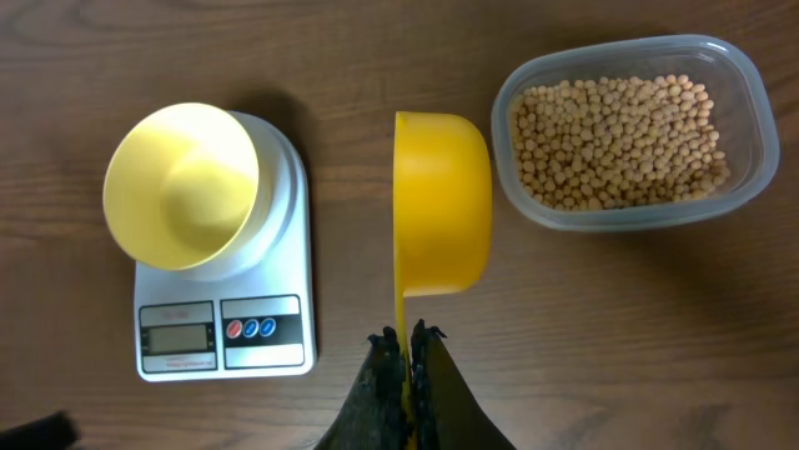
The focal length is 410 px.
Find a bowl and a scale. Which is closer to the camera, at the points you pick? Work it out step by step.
Bowl: pixel (700, 56), depth ≈ 25.8 cm
Scale: pixel (222, 313), depth ≈ 32.4 cm
Depths: 25.8 < 32.4
Closer to the camera: bowl
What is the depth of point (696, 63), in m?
0.262
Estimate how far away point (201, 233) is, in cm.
32.0
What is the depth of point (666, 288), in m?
0.298
